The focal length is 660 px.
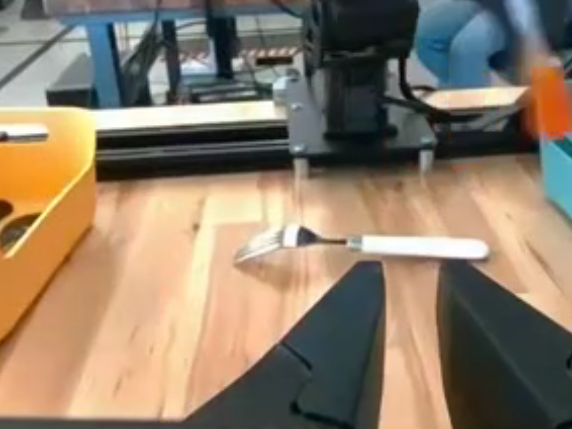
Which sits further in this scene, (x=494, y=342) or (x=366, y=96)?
(x=366, y=96)

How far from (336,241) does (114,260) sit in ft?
0.495

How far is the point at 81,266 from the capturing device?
0.458 meters

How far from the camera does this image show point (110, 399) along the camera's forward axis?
1.131 feet

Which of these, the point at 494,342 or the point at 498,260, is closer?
the point at 494,342

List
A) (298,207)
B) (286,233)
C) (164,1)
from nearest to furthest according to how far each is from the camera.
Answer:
(286,233) → (298,207) → (164,1)

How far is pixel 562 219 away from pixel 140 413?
1.029ft

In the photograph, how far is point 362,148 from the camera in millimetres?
550

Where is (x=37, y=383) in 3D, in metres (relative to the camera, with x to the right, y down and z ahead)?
(-0.127, 0.087, 0.359)

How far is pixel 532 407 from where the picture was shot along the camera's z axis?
0.211 ft

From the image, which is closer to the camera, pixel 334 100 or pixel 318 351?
pixel 318 351

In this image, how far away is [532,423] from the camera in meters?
0.065

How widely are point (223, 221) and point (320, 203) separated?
7.5 centimetres

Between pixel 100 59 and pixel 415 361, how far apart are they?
1402 millimetres

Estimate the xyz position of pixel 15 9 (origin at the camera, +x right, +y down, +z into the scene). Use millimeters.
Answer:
(-2090, -1600, 5236)

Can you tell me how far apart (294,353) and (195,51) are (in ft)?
8.924

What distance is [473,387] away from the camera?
3.26 inches

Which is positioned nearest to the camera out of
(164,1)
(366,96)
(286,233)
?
(286,233)

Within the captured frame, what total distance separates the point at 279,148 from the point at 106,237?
0.537 feet

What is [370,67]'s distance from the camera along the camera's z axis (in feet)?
1.765

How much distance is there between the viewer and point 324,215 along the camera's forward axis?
49.2 centimetres

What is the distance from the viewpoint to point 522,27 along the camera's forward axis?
21.4cm

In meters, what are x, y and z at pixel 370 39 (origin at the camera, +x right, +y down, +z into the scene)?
(0.068, -0.140, 0.513)
